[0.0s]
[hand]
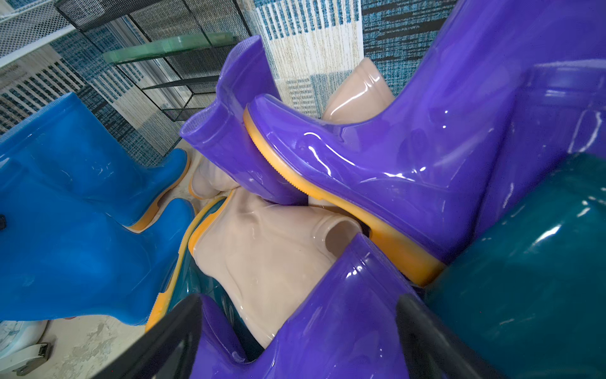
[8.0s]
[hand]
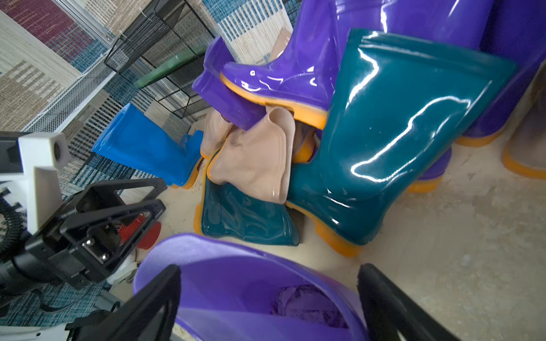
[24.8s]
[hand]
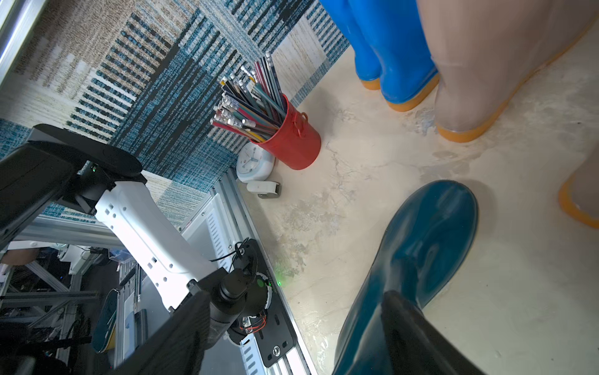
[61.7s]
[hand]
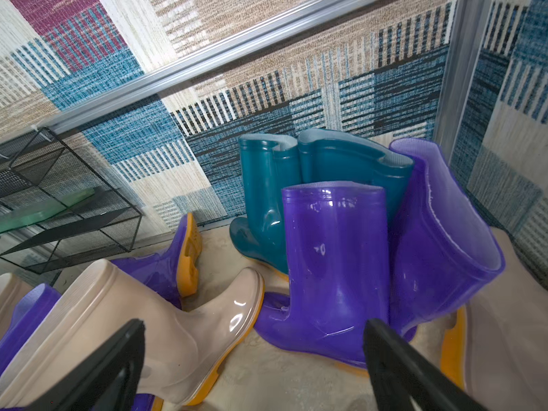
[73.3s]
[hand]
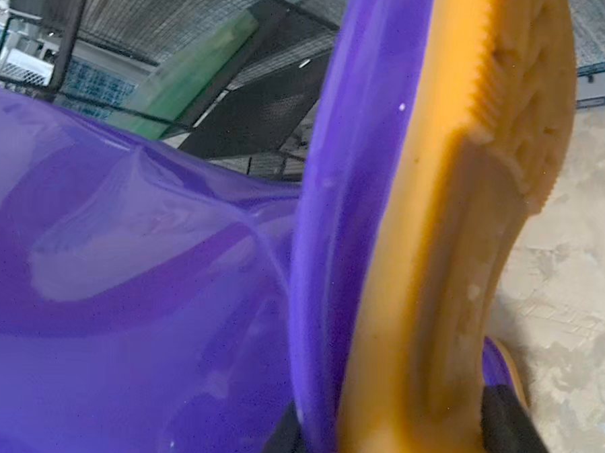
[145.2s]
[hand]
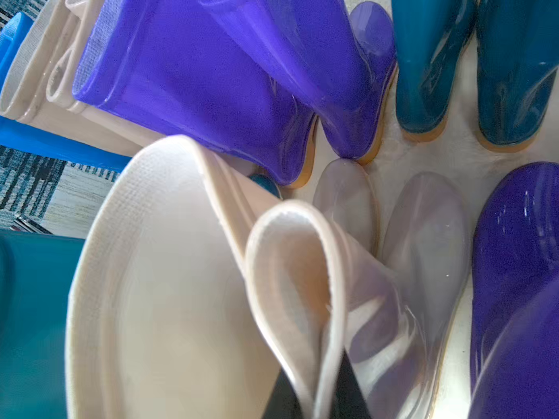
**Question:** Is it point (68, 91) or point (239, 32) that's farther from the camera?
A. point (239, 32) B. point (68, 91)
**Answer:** B

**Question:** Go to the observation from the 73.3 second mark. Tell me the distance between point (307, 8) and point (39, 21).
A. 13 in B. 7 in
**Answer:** A

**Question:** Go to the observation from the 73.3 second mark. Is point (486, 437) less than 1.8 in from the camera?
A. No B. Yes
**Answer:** A

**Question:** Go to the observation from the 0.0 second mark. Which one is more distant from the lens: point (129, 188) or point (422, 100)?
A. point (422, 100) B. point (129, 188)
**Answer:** B

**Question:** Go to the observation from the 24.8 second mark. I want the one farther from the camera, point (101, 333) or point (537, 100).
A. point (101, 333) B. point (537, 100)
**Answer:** A

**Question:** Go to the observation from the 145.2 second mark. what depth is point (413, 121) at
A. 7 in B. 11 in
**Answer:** B

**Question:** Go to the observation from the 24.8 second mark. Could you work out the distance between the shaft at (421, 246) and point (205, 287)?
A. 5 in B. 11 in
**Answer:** B

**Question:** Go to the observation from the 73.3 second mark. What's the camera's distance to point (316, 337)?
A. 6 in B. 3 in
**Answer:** B

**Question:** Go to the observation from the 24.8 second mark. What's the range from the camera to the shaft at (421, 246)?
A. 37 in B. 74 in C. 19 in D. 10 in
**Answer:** D

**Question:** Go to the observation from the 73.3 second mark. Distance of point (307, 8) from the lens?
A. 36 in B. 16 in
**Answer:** B

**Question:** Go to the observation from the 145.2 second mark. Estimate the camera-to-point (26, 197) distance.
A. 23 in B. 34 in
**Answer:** A

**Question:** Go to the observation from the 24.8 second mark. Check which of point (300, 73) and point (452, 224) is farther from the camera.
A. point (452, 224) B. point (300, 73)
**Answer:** B

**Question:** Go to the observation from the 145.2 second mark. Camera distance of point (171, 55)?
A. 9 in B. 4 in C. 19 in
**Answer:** A

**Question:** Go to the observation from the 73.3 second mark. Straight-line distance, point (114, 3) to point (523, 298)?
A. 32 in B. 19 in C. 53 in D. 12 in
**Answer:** B

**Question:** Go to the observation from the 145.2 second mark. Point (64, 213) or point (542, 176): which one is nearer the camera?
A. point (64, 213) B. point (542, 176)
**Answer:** B

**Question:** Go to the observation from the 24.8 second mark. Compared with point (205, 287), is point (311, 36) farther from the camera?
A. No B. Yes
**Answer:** B

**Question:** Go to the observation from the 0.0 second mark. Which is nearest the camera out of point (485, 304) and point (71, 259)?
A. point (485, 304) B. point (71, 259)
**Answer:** A

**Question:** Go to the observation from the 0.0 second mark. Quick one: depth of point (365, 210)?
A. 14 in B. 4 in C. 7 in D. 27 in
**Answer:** C

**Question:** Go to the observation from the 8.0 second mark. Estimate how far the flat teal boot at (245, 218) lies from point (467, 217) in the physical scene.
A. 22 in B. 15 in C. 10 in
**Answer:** B

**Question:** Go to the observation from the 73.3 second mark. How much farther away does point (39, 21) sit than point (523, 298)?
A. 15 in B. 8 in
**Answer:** B

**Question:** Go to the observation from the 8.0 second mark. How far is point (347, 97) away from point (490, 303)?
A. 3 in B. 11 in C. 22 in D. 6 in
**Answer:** B

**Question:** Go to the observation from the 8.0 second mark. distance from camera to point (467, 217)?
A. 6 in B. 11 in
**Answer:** B

